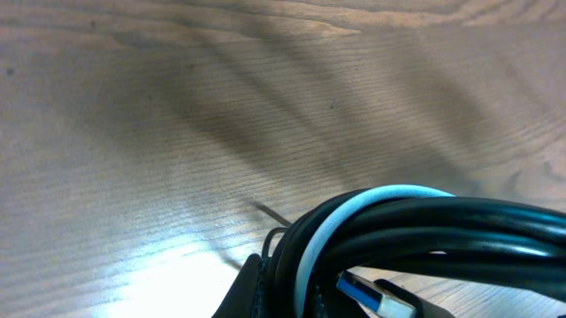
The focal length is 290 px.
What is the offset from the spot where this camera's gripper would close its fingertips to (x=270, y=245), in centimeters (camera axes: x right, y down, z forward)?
(-1.2, 3.5, 13.8)

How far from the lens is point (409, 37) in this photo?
288mm

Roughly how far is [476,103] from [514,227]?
0.287 m

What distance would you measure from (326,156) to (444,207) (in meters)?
0.169

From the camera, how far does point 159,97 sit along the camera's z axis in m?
0.208

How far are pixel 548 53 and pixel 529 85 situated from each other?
0.196 feet

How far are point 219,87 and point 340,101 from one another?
0.351ft

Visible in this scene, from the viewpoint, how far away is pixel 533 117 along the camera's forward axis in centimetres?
35.0

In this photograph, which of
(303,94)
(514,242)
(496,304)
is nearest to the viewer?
(514,242)

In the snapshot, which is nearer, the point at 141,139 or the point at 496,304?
the point at 141,139

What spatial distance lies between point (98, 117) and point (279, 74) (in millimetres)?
138

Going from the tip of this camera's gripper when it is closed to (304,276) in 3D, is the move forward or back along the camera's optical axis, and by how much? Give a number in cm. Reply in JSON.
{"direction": "back", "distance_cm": 2.4}

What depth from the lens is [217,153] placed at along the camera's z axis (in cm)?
22.2

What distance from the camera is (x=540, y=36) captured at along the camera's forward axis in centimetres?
35.9

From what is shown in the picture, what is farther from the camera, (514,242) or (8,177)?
(8,177)

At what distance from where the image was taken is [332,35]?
0.257 m

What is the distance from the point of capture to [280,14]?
0.790 feet

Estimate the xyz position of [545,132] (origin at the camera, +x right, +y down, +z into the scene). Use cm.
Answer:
(32.6, -3.4, 35.7)

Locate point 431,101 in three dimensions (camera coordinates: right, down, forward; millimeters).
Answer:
(150, -61, 295)

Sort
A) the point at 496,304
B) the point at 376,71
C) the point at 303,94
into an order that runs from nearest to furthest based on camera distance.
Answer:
1. the point at 303,94
2. the point at 376,71
3. the point at 496,304

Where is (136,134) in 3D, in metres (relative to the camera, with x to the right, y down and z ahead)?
(-0.106, -0.018, 0.203)

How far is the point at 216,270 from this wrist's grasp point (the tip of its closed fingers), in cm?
14.4

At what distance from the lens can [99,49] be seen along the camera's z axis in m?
0.196

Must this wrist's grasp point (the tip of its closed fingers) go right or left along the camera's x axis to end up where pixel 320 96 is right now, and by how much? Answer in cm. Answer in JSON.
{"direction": "right", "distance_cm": 3.1}

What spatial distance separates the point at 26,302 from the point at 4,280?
19mm

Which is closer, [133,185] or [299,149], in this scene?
[133,185]

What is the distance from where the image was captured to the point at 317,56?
0.251 metres
